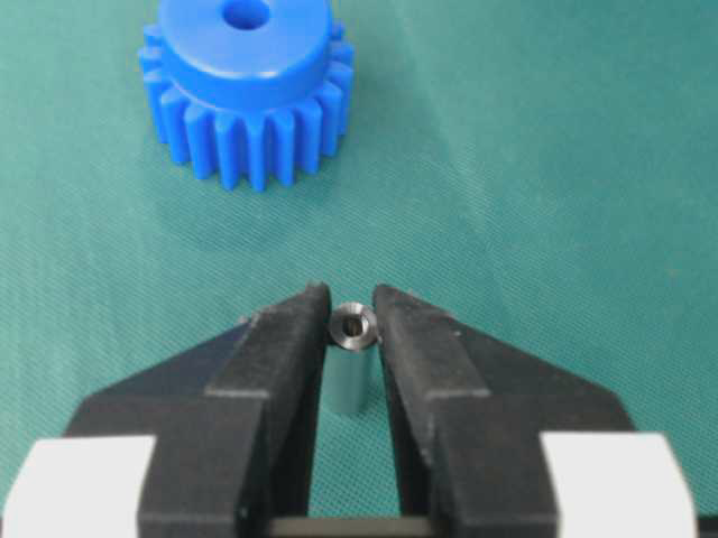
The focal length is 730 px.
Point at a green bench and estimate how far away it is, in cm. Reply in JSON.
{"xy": [539, 157], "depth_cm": 24.6}
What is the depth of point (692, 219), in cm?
24.0
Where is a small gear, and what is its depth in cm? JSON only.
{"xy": [245, 84], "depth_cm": 19.8}
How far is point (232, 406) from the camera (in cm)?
8.6
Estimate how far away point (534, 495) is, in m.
0.07
